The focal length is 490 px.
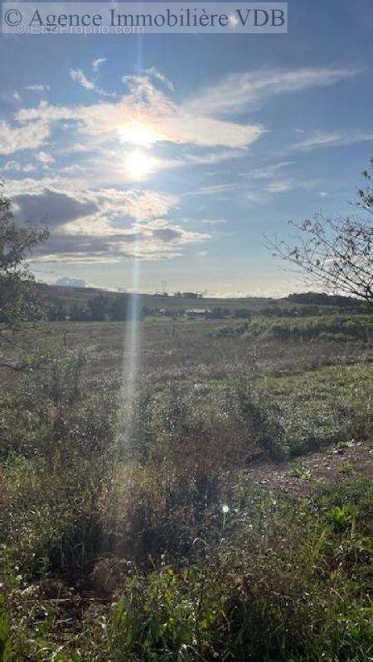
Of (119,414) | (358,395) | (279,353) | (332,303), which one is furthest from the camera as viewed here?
(279,353)

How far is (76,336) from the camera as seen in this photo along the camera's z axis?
5016 centimetres

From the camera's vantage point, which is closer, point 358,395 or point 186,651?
point 186,651

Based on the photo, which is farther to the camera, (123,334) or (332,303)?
(123,334)

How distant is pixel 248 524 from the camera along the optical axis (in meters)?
5.44

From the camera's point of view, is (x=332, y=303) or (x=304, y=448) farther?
(x=304, y=448)

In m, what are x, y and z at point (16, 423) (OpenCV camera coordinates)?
(-4.37, 2.38, 12.55)

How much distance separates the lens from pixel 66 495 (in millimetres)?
6426

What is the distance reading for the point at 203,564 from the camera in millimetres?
4770

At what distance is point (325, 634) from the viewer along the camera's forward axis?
3887 millimetres

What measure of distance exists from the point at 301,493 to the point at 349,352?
2238 centimetres

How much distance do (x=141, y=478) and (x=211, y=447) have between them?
144cm

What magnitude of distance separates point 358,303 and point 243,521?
3809mm

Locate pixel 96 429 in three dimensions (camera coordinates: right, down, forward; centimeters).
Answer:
(-206, 227, 1118)

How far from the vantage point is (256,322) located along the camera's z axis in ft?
160

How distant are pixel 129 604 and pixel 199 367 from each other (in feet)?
67.4

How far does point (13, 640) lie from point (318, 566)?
2891 mm

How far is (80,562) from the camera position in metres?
5.70

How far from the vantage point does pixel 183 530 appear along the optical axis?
590 cm

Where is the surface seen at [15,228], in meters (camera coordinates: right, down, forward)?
(-3.91, -2.34, 11.15)

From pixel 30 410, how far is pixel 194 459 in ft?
27.4

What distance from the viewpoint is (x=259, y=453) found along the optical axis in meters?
10.3

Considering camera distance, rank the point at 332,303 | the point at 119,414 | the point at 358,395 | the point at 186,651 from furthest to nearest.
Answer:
the point at 358,395 → the point at 119,414 → the point at 332,303 → the point at 186,651
